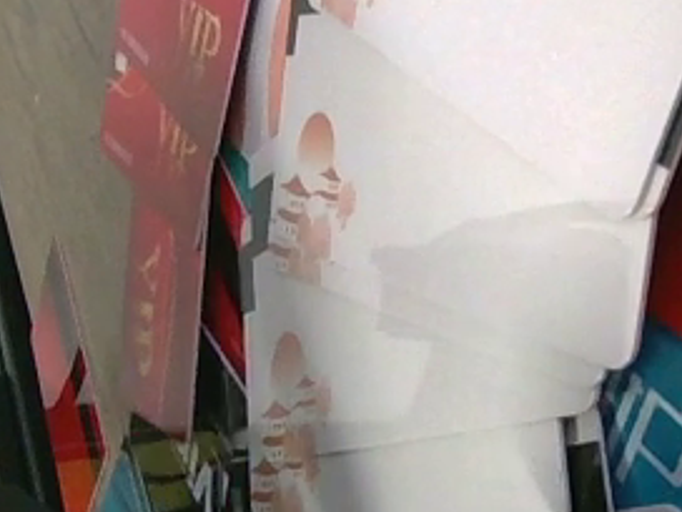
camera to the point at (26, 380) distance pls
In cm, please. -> 39.8 cm
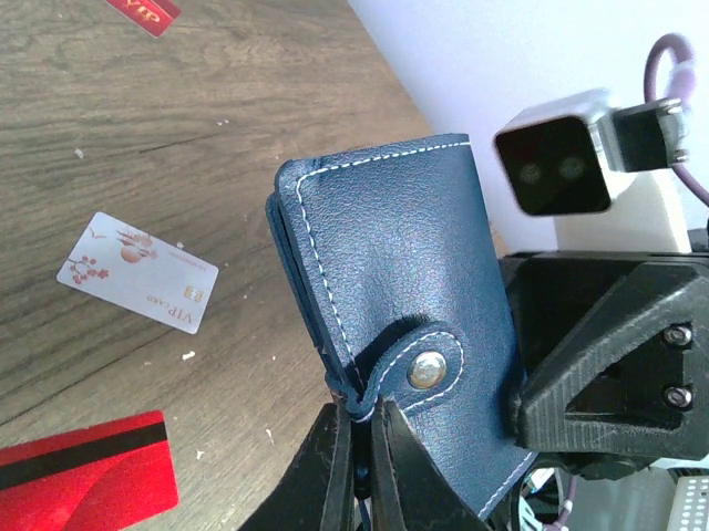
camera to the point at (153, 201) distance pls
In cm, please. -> 30.3 cm
